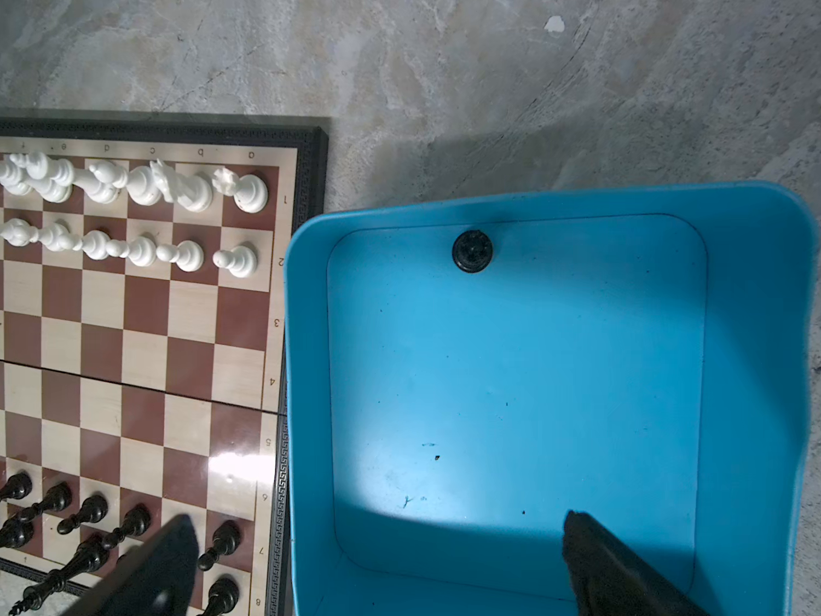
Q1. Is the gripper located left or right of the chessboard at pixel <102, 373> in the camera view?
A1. right

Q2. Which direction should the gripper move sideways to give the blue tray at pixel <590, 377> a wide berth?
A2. left

